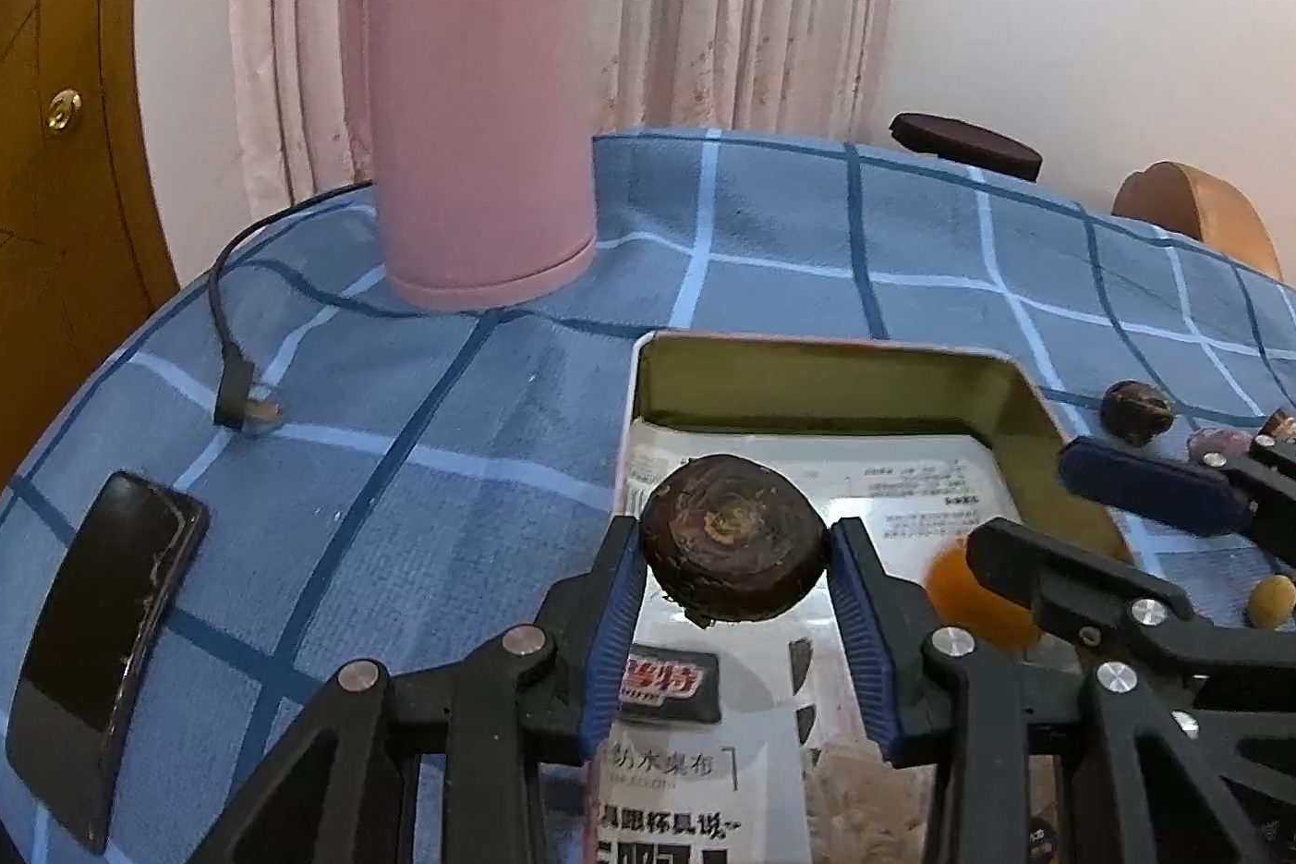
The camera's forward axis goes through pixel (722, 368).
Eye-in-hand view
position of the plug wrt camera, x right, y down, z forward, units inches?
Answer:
(-8.4, 0.4, 7.2)
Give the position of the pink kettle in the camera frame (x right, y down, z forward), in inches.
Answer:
(-4.8, -5.5, 8.8)
